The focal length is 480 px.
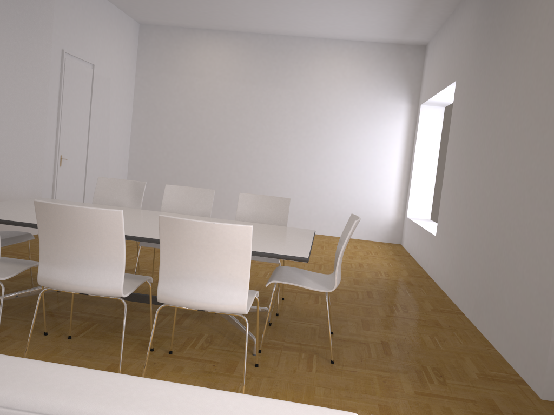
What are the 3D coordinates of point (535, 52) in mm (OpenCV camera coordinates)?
(1906, -1067, 3531)

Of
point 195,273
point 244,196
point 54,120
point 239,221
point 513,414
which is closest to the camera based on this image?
point 195,273

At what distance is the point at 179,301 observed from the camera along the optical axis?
244cm

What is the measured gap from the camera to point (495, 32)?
14.9ft

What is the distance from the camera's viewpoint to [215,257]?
7.83 ft

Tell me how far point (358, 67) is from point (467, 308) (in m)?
5.22

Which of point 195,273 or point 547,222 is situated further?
point 547,222

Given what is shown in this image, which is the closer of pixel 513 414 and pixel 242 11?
pixel 513 414

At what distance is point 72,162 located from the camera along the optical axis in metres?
7.06

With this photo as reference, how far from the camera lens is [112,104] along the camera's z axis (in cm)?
814

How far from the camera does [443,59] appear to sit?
6756 mm

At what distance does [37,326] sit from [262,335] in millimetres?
1508

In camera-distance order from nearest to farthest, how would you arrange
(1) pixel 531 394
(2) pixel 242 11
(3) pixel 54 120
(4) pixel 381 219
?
(1) pixel 531 394
(3) pixel 54 120
(2) pixel 242 11
(4) pixel 381 219

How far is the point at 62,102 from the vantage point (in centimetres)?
663

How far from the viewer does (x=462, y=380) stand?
9.92ft

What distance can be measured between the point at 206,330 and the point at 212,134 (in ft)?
19.2

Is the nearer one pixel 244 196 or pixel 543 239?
pixel 543 239

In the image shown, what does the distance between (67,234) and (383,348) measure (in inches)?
88.8

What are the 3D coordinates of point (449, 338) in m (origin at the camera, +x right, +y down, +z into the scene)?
(1.36, 1.12, 3.79)

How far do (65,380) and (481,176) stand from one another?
4338mm

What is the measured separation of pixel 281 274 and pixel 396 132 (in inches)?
229

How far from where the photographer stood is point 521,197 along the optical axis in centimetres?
349

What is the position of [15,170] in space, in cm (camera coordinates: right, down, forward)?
(-304, -31, 558)
